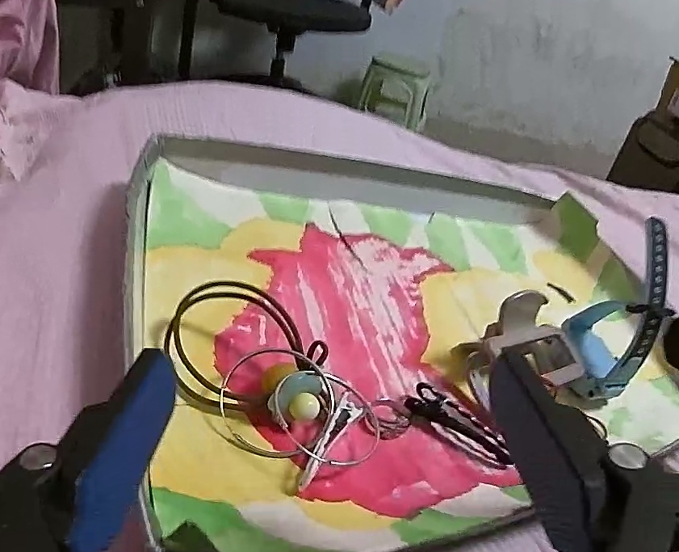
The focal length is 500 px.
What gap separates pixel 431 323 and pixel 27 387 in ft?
0.669

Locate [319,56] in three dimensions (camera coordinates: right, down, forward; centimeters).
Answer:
(-8.3, -90.9, 192.5)

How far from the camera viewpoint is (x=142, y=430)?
9.0 cm

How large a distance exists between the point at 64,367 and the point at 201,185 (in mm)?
150

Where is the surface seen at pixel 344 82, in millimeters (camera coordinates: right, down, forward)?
(22, -827, 2019)

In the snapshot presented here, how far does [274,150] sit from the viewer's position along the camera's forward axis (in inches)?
12.31

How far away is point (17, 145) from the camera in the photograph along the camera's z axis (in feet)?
1.621

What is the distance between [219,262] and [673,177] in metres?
1.490

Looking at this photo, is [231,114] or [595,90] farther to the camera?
[595,90]

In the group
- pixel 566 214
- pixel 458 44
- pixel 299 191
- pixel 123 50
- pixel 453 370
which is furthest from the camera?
pixel 458 44

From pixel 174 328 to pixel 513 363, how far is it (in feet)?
0.491

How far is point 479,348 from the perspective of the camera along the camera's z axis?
0.256 meters

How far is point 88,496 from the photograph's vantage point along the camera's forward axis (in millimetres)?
67

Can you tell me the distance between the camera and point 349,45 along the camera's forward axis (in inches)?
75.45

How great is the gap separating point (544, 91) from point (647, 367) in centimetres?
226.5

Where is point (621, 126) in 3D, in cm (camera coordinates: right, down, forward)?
(158.5, -79.7, 237.0)

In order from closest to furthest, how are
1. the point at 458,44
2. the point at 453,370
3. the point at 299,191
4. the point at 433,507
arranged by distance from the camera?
the point at 433,507 → the point at 453,370 → the point at 299,191 → the point at 458,44

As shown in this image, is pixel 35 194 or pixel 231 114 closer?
pixel 35 194

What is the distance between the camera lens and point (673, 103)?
1.382 meters

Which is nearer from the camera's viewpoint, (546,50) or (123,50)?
(123,50)

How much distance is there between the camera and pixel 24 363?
0.174 meters

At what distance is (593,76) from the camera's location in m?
2.161

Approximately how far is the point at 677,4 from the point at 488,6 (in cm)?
121.4
